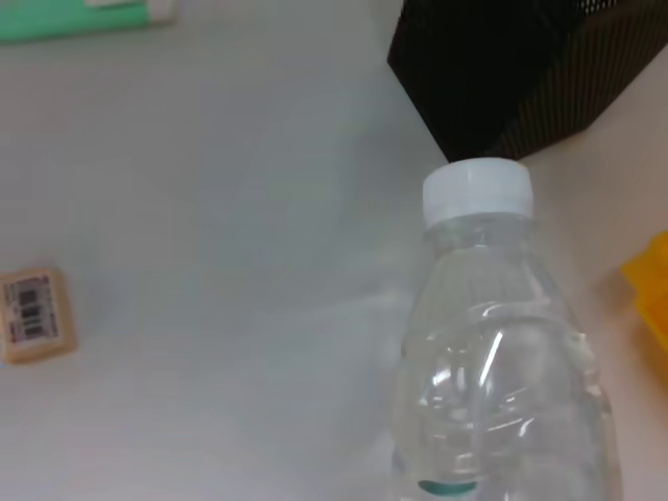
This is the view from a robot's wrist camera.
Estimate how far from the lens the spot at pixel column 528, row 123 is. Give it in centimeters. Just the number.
24.1
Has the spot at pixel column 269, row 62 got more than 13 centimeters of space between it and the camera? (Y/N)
Y
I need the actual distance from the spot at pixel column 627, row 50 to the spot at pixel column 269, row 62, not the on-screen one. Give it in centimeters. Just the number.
14.7
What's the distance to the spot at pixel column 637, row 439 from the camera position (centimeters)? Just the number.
25.3
